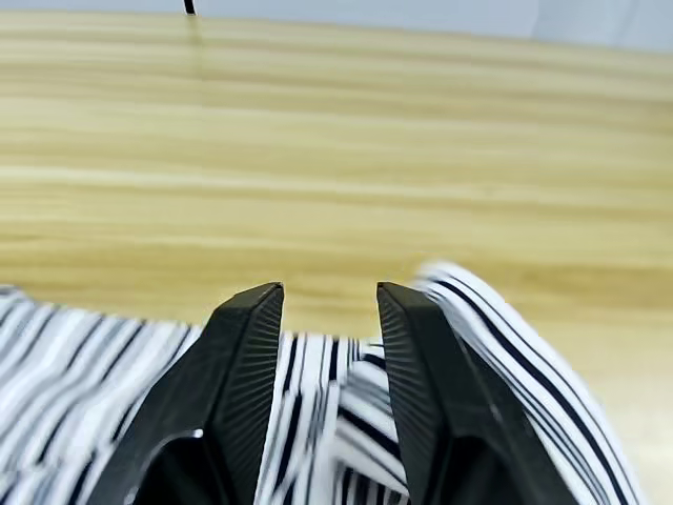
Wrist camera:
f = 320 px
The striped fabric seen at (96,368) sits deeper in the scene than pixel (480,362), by 3.5 in.
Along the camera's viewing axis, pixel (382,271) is 7.9 in out.
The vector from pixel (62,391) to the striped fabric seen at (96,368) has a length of 0.6 in.
